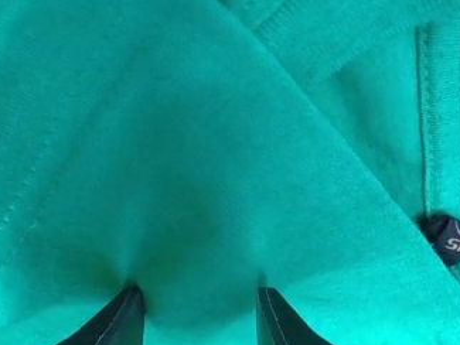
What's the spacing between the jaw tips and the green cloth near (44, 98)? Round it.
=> Around 0.07 metres.
